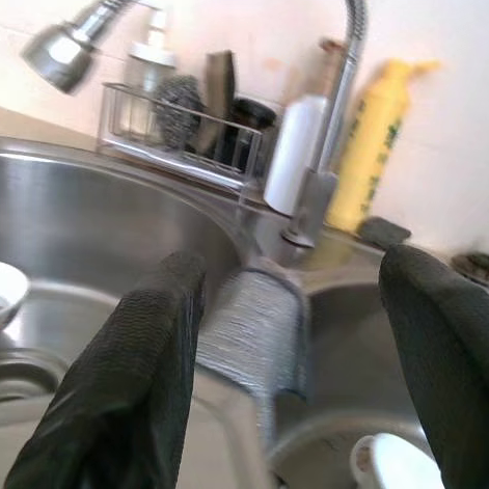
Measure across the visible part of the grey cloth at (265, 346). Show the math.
Physical span ≈ 9.6 cm
Endpoints: (219, 289), (304, 393)
Apparent span = √((304 − 219)² + (393 − 289)²) = 134 px
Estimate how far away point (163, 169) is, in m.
0.492
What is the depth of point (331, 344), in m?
0.371
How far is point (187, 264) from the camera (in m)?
0.090
